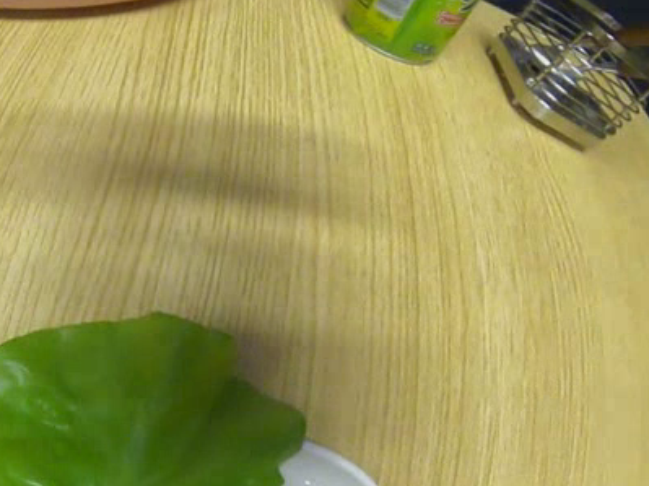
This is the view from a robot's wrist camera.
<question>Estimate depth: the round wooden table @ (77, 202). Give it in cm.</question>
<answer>18 cm</answer>
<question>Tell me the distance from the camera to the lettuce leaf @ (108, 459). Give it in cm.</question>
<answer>12 cm</answer>
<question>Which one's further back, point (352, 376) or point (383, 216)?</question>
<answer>point (383, 216)</answer>
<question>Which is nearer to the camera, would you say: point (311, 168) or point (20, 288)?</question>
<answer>point (20, 288)</answer>
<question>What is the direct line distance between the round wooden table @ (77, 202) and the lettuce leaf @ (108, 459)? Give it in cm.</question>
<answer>11 cm</answer>
